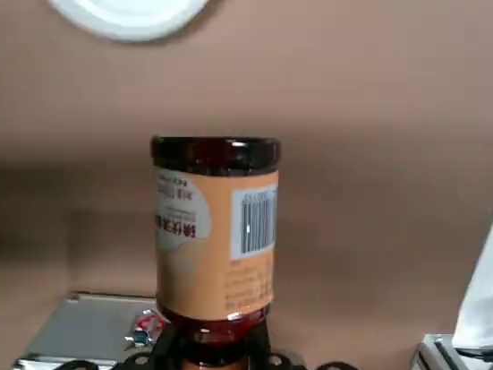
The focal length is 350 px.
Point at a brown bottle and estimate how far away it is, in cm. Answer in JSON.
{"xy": [216, 201], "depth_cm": 10.3}
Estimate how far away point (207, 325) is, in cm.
11.4
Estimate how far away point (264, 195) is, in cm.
10.9
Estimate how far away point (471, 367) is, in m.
0.503
